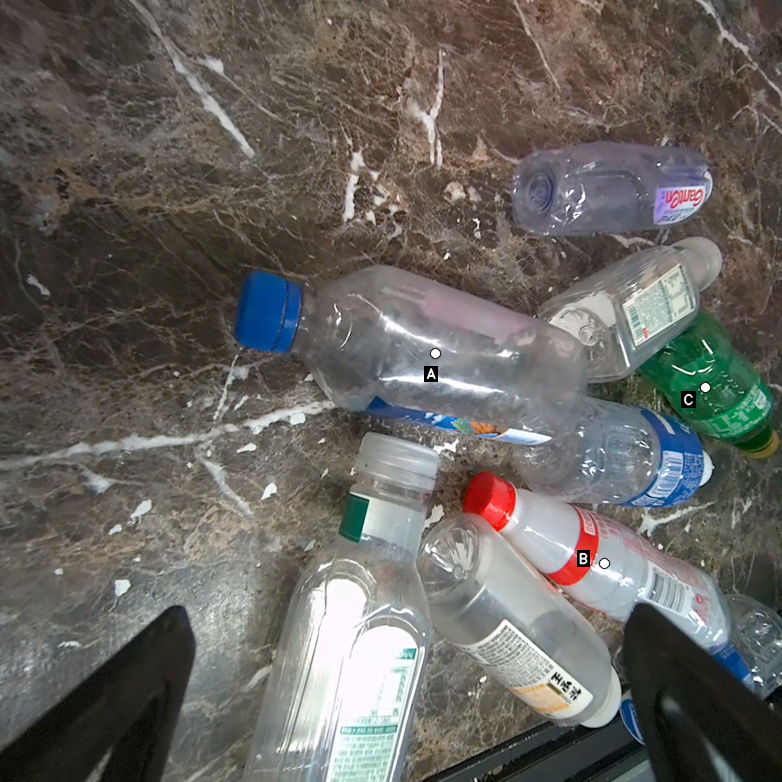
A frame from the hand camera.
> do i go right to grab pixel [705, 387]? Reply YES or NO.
YES.
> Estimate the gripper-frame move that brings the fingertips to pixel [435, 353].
Right: 0.016 m, up: 0.010 m, forward: 0.116 m.
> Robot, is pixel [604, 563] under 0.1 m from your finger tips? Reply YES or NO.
NO.
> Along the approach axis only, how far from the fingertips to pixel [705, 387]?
~0.224 m.
